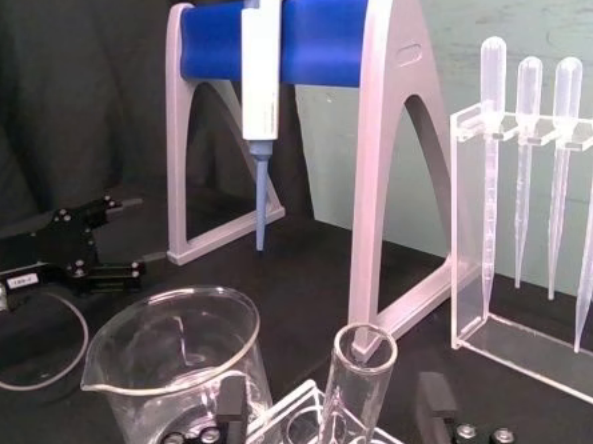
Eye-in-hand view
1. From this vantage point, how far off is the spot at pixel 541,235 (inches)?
30.5 inches, roughly.
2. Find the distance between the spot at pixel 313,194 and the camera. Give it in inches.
Around 42.7 inches.
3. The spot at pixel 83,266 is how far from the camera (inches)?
Around 16.2 inches.
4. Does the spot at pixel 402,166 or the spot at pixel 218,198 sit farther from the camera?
The spot at pixel 402,166 lies farther out.
